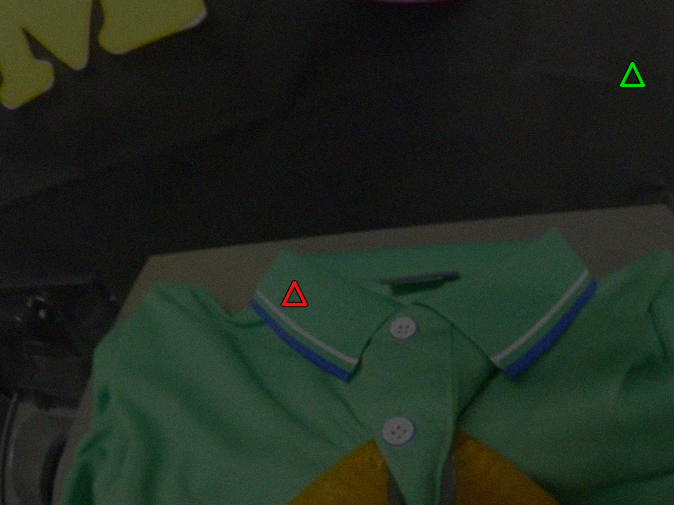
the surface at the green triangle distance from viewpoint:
385 millimetres.
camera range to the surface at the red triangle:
184 millimetres.
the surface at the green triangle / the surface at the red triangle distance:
492 millimetres.
